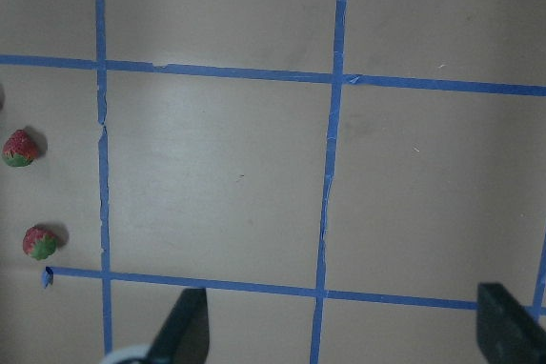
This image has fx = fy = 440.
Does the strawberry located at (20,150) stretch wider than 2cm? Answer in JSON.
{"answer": true}
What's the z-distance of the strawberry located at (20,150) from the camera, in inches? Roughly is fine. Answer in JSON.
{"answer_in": 18}
